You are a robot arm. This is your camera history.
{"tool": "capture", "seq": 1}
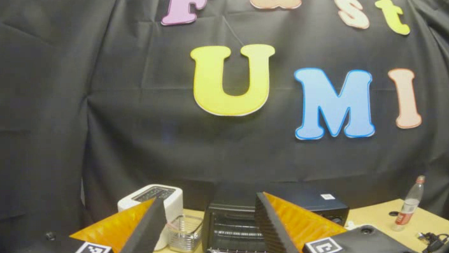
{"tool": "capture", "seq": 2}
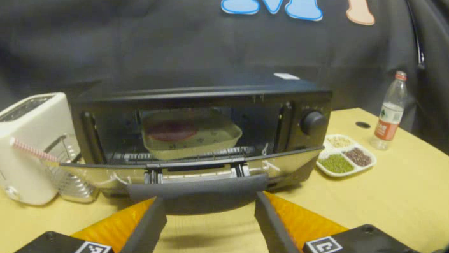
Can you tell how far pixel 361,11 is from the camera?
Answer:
550 mm
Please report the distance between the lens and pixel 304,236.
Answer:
84 mm
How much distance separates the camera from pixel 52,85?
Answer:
425 mm
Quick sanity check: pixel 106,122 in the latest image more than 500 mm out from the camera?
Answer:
no
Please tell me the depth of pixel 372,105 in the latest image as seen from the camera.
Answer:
741 mm
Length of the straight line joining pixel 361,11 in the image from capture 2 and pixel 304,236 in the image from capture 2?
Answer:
904 mm
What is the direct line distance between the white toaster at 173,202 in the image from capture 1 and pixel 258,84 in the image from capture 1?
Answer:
564 mm
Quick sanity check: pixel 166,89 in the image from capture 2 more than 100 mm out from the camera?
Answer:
yes
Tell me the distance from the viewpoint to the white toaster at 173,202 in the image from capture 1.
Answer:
542 mm
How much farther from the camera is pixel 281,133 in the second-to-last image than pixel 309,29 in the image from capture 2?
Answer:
205 mm
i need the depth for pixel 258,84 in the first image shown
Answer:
771 mm
